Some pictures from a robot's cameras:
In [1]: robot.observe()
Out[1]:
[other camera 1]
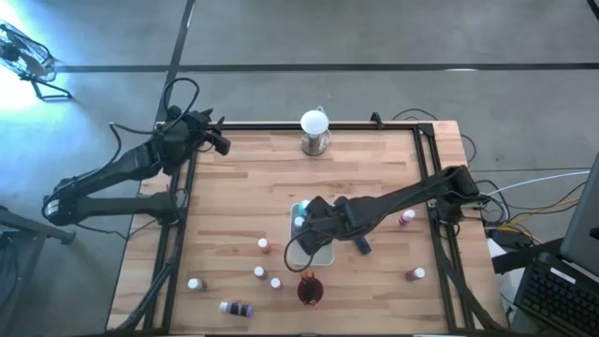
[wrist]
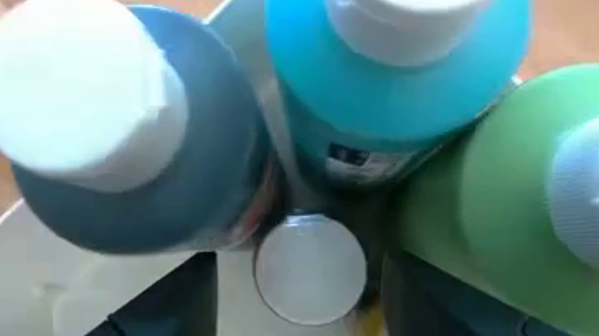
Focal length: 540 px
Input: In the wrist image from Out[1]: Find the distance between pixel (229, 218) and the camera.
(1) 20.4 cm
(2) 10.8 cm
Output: 2
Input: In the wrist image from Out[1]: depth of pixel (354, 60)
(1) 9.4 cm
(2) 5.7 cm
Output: 1
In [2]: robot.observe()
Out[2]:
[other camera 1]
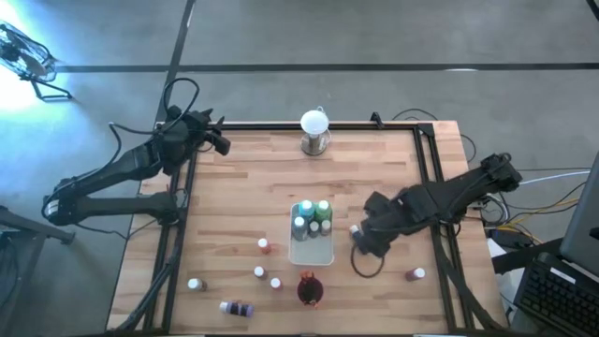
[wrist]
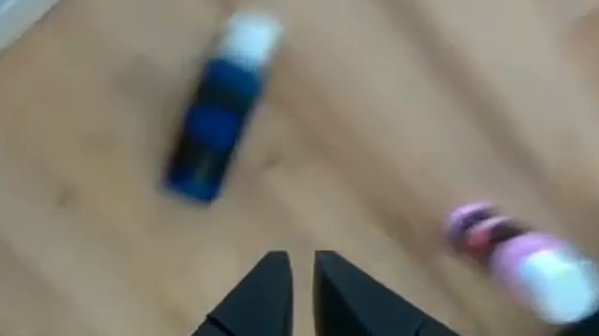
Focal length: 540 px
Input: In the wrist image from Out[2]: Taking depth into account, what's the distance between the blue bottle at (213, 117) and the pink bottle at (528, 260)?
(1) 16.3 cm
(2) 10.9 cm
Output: 1
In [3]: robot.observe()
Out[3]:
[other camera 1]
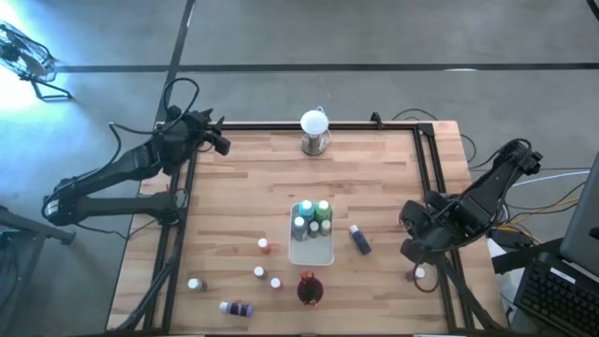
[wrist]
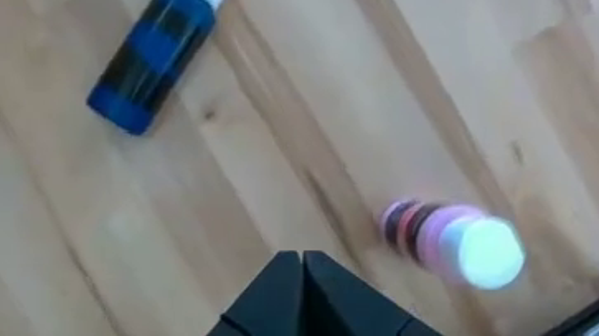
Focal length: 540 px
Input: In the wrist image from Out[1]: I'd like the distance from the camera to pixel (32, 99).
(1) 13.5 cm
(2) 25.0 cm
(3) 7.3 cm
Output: 3
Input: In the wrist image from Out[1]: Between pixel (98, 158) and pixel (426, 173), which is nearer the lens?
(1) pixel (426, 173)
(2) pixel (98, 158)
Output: 2
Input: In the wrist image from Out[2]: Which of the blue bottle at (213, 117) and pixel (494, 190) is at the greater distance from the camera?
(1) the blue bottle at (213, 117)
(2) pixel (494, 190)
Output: 2
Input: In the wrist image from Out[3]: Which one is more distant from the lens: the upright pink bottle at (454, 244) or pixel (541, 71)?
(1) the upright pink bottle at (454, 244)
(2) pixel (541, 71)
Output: 2
